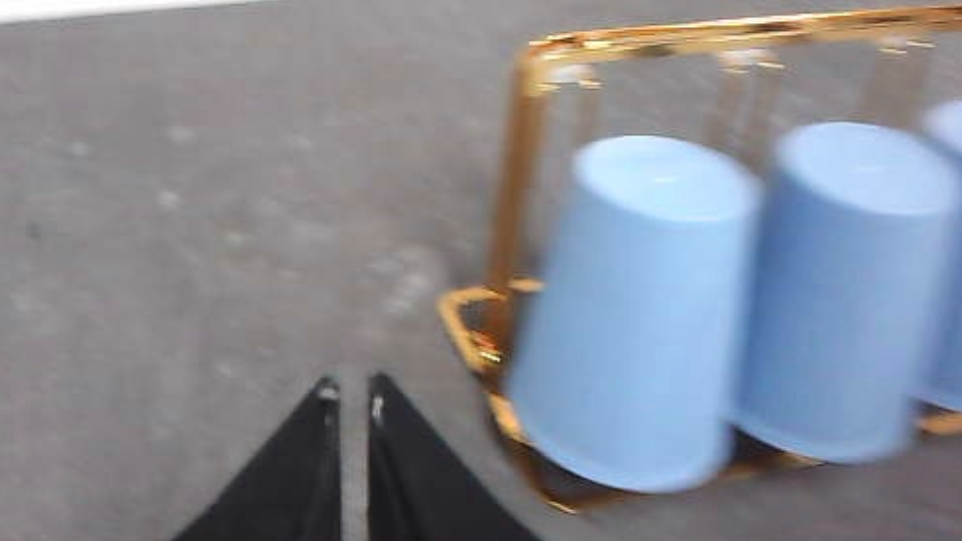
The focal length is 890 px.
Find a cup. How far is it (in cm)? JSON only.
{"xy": [626, 345], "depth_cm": 30.3}
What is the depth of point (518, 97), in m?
0.337
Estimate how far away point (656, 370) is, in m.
0.303
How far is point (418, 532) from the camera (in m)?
0.083
